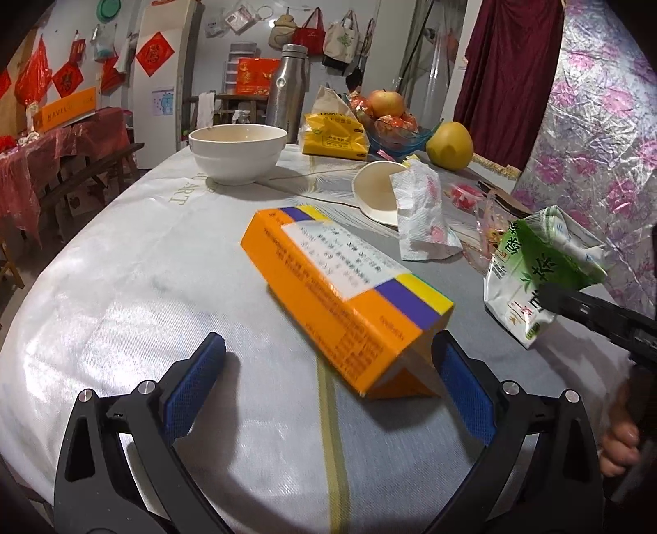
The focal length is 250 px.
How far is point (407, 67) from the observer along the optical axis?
5.603ft

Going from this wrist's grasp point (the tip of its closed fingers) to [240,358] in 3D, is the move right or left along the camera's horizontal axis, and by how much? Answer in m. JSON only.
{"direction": "left", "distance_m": 0.044}

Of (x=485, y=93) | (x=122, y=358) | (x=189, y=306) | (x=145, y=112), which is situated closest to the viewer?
(x=122, y=358)

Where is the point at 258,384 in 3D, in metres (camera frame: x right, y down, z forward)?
(-0.033, 0.057, 0.105)

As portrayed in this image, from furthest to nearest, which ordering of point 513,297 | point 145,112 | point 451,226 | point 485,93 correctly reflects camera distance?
point 145,112, point 485,93, point 451,226, point 513,297

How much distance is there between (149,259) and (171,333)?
72mm

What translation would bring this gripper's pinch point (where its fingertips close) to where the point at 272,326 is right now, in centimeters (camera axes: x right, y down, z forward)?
(-3.1, 0.0, 0.3)

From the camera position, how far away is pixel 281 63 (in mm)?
376

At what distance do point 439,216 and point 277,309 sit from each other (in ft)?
0.531

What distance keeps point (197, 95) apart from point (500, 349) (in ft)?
9.044

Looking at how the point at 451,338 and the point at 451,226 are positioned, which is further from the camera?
the point at 451,226

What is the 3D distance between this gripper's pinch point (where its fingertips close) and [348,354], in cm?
4.3

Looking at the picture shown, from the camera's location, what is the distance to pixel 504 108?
0.676m

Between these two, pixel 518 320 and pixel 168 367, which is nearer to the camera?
pixel 168 367

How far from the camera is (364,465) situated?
0.081 m

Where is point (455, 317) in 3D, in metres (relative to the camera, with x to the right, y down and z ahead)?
(0.090, 0.039, 0.162)

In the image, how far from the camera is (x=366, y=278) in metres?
0.101

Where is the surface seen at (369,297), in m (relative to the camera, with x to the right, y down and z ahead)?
(0.015, 0.013, 0.093)

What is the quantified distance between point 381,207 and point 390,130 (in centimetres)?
30.5

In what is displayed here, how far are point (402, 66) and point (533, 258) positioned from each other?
2.432 meters

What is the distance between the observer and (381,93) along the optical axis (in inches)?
18.00

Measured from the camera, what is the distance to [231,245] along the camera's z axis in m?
0.183

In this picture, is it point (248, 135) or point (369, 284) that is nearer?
point (369, 284)

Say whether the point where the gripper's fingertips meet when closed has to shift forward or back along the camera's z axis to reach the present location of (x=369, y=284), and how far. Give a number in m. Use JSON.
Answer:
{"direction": "back", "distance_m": 0.032}

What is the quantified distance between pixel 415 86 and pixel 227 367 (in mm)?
2550

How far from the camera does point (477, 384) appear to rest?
0.221 ft

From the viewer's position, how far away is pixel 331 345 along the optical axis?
0.094 m
